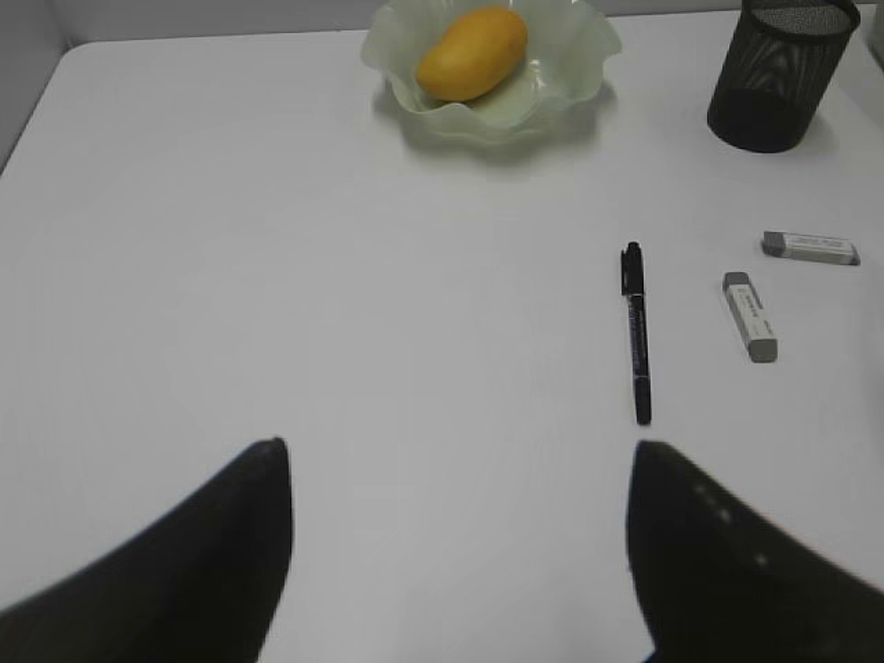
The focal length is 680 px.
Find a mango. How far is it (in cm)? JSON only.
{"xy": [479, 49], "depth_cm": 55.8}
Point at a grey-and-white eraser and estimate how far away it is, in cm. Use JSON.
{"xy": [743, 303], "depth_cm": 44.0}
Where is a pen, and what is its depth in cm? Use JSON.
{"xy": [630, 258], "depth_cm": 46.7}
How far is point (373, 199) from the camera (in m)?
0.519
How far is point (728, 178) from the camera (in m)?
0.532
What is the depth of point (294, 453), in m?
0.382
